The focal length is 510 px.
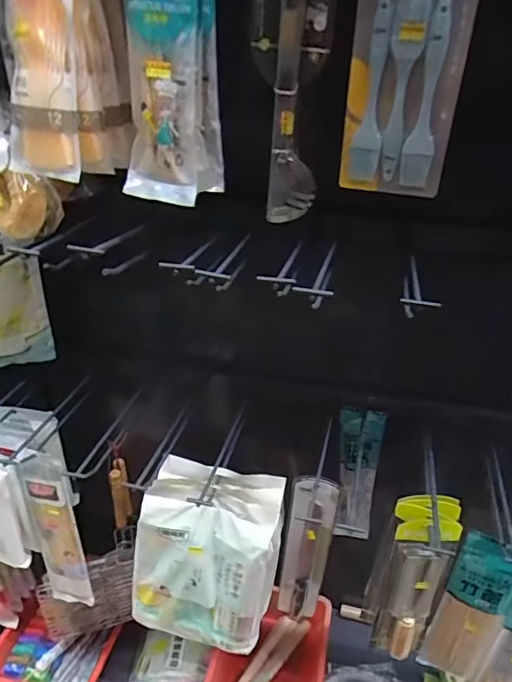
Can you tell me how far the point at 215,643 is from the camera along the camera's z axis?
0.884 m

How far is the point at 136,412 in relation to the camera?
142.3 centimetres

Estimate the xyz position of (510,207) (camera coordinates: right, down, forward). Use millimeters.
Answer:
(386, -200, 776)

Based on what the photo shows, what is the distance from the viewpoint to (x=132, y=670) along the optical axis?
1.197 meters

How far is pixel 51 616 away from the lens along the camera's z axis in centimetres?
108.3

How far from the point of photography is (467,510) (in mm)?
1311

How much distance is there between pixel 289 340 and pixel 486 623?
649 mm

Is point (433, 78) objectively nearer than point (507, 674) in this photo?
Yes

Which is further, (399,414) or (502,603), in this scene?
(399,414)

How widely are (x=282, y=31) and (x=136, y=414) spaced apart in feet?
3.625

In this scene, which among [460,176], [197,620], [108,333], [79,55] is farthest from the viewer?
[108,333]

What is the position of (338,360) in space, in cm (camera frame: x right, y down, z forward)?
(18.0, 4.4, 109.9)

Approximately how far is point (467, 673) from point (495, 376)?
563 millimetres

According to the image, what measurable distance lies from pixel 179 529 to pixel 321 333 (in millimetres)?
502

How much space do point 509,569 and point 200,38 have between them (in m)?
0.790

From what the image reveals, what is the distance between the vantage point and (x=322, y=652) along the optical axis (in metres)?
1.236

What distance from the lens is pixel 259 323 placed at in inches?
44.13

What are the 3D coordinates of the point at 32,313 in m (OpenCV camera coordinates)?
(-0.388, -0.045, 0.903)

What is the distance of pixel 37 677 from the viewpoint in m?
1.143

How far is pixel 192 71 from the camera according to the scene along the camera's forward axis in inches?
19.64

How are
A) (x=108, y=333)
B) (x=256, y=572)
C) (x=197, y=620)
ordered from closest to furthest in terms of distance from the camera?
(x=256, y=572), (x=197, y=620), (x=108, y=333)

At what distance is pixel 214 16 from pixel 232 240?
40.7 cm

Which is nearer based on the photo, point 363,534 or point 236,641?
point 236,641
